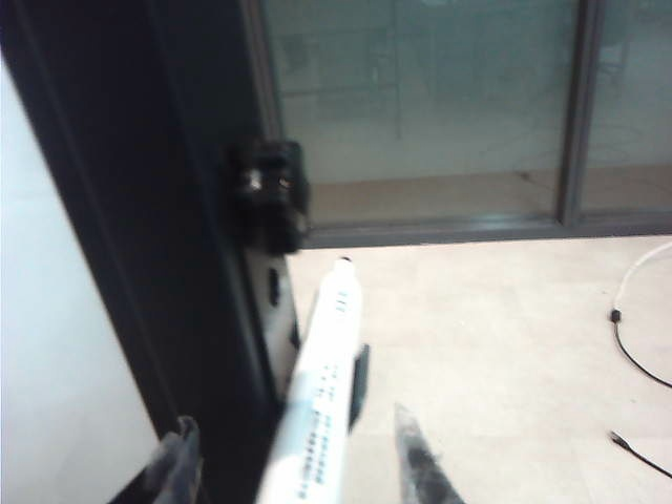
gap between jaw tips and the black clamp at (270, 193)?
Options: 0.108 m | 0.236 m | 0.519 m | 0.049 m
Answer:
0.049 m
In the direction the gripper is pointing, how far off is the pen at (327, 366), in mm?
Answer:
18 mm
